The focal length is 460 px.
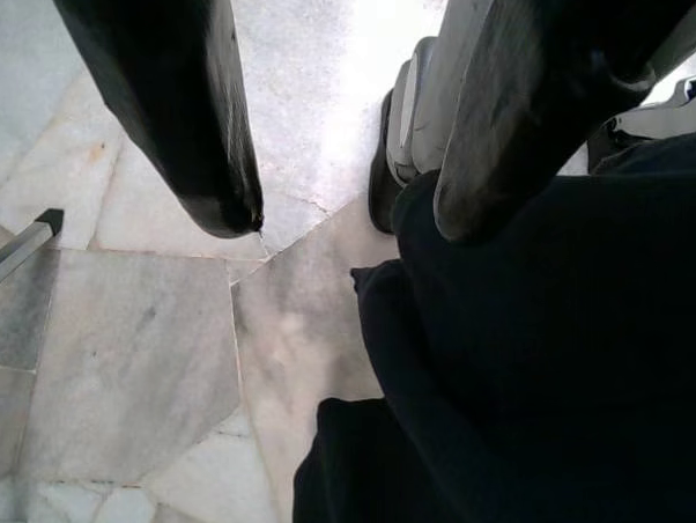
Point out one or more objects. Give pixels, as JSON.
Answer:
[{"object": "shoe", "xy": [400, 131]}]

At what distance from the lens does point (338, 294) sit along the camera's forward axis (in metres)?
0.598

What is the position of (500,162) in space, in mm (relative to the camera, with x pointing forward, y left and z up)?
(72, -23, 15)

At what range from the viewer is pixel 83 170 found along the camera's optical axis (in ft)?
1.992

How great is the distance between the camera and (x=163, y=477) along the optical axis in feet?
1.942

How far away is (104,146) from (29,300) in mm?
226

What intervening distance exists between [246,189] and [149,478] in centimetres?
63.3

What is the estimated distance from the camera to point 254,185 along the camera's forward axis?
97 millimetres

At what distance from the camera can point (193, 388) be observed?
1.956 ft

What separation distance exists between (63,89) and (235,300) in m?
0.364

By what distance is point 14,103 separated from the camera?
1.999 feet

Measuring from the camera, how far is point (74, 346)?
600mm

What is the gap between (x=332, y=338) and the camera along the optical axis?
0.597m

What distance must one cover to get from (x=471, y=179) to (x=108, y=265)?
0.620 meters

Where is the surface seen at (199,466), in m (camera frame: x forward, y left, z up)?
(0.591, 0.191, -0.264)
